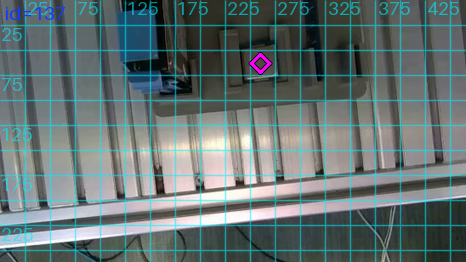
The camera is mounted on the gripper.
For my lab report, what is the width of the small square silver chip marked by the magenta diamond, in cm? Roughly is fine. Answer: approx. 3 centimetres
